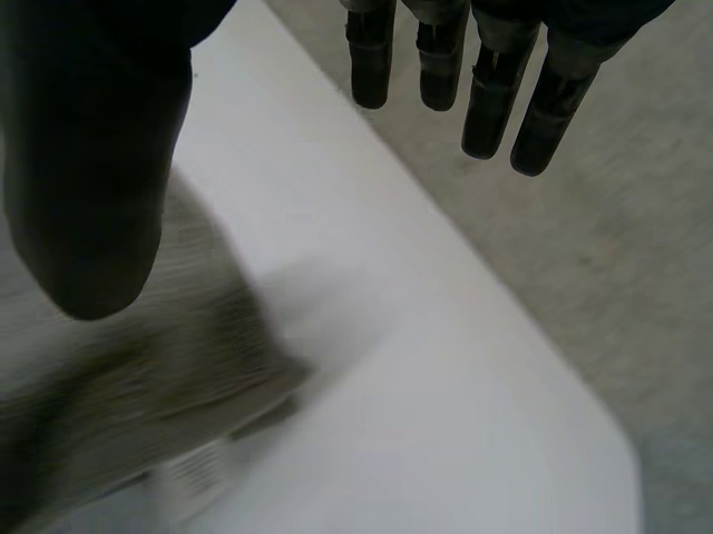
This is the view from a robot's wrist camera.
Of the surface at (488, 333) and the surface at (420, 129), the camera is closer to the surface at (488, 333).
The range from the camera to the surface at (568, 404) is 54.0 centimetres.
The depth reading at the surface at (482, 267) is 61.9 centimetres.
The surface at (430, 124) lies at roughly 62.3 centimetres from the camera.
